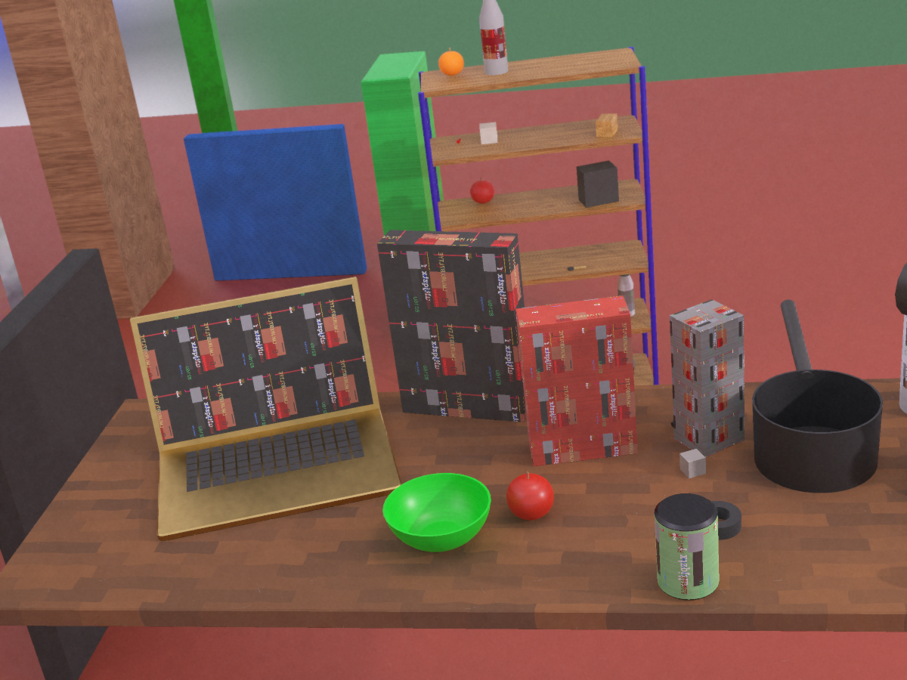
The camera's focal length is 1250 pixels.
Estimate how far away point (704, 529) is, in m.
1.457
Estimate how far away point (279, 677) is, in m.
2.614
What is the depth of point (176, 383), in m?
1.917
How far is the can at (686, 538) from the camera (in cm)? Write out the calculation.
Real size ~ 12.7 cm
Endpoints: (685, 493), (688, 600)
Apparent size = sqrt((688 - 685)**2 + (600 - 493)**2) = 107 px
Depth = focal length * real size / apparent size = 1250 * 12.7 / 107 = 148.4 cm
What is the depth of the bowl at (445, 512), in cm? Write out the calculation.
Real size ~ 13.9 cm
Endpoints: (383, 512), (487, 512)
Apparent size = 487 - 383 = 104 px
Depth = focal length * real size / apparent size = 1250 * 13.9 / 104 = 167.1 cm
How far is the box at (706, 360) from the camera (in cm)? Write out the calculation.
Real size ~ 21.9 cm
Endpoints: (706, 301), (708, 456)
Apparent size = sqrt((708 - 706)**2 + (456 - 301)**2) = 155 px
Depth = focal length * real size / apparent size = 1250 * 21.9 / 155 = 176.6 cm
